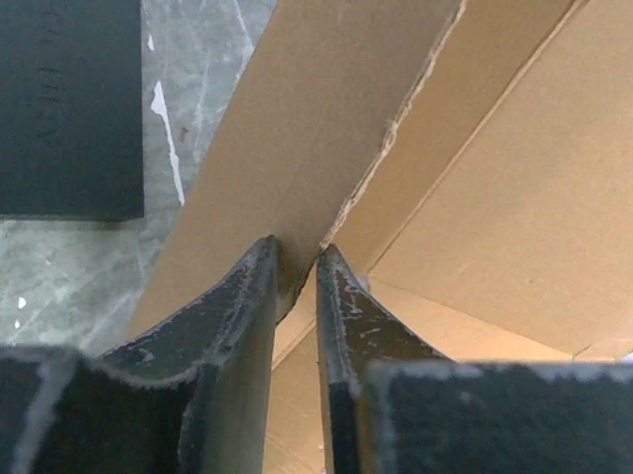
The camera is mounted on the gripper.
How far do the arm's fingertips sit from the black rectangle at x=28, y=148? 178 mm
